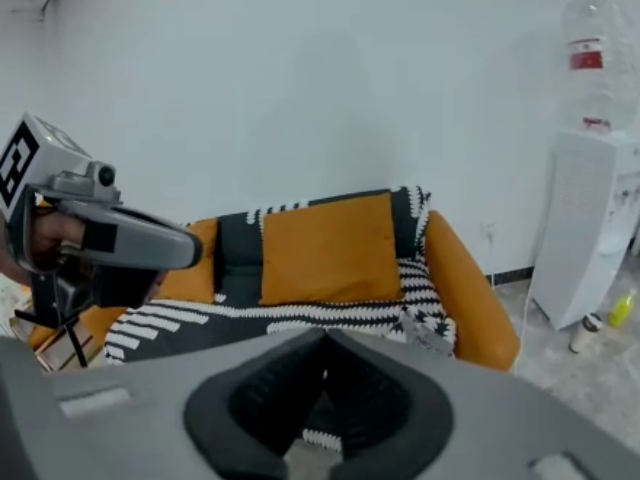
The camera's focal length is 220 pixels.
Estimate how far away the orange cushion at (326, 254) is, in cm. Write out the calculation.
Real size ≈ 47.9 cm
Endpoints: (264, 263), (393, 246)
Apparent size = √((393 − 264)² + (263 − 246)²) = 130 px
Depth = focal length × real size / apparent size = 220 × 47.9 / 130 = 81.1 cm
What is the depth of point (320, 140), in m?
0.846
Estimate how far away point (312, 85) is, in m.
0.759
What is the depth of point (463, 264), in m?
0.558
